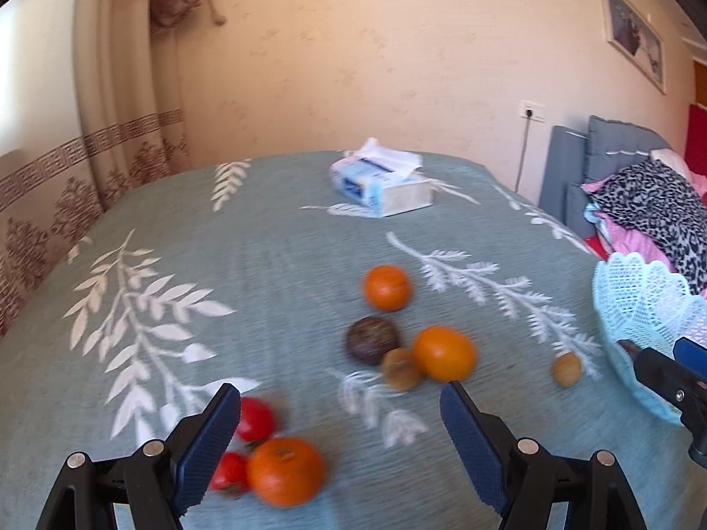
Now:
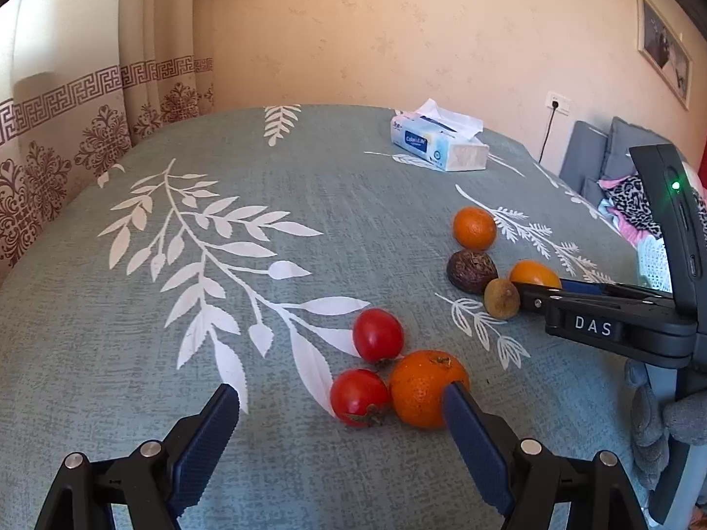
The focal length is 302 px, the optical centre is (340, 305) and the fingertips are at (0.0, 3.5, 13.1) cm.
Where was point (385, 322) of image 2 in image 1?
[249, 411]
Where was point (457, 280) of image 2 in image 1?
[353, 353]
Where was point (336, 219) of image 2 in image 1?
[250, 294]
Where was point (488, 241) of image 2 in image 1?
[400, 300]
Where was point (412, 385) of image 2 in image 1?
[255, 473]
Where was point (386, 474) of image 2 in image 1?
out of view
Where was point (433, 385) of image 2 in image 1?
[273, 474]
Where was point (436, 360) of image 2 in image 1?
[277, 453]
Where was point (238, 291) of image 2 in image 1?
[158, 374]
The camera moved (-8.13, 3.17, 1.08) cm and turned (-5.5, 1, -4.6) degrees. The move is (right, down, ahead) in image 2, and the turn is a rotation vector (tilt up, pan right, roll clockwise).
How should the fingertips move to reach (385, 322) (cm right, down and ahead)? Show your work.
Match in image 1: (249, 411)
Lens distortion: small
Corrected for the turn = (249, 411) rotated by (5.5, -1, 4.6) degrees = (239, 372)
Shift in x = 239 - 385 = -146 px
Pixels from centre = 239 - 340 = -101 px
Depth = (focal length · move right - pixels from centre · move ahead) / shift = (302 · (-8.13) - (-101) · 1.08) / (-146) = (-2455.26 - (-109.08)) / (-146) = -2346.18 / (-146) = 16.1 cm
Right of the camera = (x - centre x) · depth / focal length = (385 - 340) · 16.1 / 302 = 2.4 cm
Down from the camera = (y - centre y) · depth / focal length = (322 - 305) · 16.1 / 302 = 0.9 cm
Offset = (right, down, depth) - fingertips = (2.4, 0.9, 16.1) - (0.0, 3.5, 13.1) = (2.4, -2.6, 3.0) cm
Between the fingers? no
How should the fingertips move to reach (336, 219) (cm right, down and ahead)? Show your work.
Match in image 1: (250, 294)
Lens distortion: small
Corrected for the turn = (250, 294) rotated by (5.5, -1, 4.6) degrees = (246, 257)
Shift in x = 246 - 336 = -90 px
Pixels from centre = 246 - 340 = -94 px
Depth = (focal length · move right - pixels from centre · move ahead) / shift = (302 · (-8.13) - (-94) · 1.08) / (-90) = (-2455.26 - (-101.52)) / (-90) = -2353.74 / (-90) = 26.2 cm
Right of the camera = (x - centre x) · depth / focal length = (336 - 340) · 26.2 / 302 = -0.3 cm
Down from the camera = (y - centre y) · depth / focal length = (219 - 305) · 26.2 / 302 = -7.5 cm
Offset = (right, down, depth) - fingertips = (-0.3, -7.5, 26.2) - (0.0, 3.5, 13.1) = (-0.3, -11.0, 13.1) cm
Between the fingers? no
